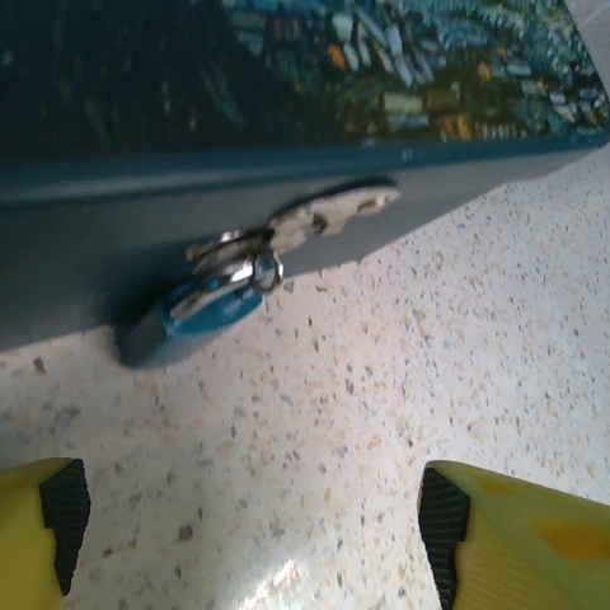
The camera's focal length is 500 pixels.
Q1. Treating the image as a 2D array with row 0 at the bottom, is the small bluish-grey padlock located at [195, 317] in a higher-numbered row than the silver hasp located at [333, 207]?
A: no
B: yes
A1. A

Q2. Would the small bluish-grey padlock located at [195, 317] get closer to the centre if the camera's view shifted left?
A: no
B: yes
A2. B

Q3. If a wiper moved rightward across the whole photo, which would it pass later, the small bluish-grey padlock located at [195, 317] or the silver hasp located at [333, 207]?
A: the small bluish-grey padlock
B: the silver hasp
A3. B

